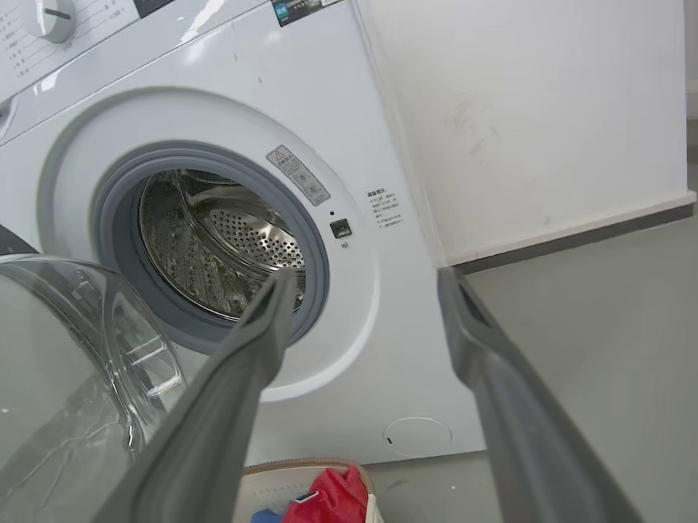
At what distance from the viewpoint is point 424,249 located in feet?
1.410

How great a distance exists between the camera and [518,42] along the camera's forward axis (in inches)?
31.70

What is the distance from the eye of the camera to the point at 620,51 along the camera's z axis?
2.570 ft

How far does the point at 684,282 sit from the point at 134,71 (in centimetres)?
107.9

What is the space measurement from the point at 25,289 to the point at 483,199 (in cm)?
96.4

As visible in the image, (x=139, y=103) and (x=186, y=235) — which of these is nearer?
(x=139, y=103)

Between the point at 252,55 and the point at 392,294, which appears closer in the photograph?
the point at 252,55

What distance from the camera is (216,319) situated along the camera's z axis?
637 millimetres

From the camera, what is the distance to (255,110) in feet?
1.250

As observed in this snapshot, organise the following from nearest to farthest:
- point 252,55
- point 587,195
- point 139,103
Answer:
point 252,55, point 139,103, point 587,195

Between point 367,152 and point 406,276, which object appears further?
point 406,276

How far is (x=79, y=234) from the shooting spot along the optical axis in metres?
0.517

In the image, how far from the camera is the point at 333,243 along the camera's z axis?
465mm

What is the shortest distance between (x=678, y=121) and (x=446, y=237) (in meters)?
0.635

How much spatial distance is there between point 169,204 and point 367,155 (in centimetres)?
55.2

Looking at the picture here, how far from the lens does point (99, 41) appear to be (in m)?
0.376

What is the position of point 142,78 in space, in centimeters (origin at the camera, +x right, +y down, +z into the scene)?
(-22.1, -19.6, 38.1)

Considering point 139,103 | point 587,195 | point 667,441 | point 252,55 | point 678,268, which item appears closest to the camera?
point 252,55

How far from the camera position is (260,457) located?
0.693 m

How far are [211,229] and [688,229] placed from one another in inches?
48.46

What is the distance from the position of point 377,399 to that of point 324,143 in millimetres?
401

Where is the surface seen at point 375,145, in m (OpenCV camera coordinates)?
(0.027, -0.123, 0.379)

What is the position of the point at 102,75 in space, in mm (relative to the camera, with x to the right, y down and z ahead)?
(-268, -203, 387)
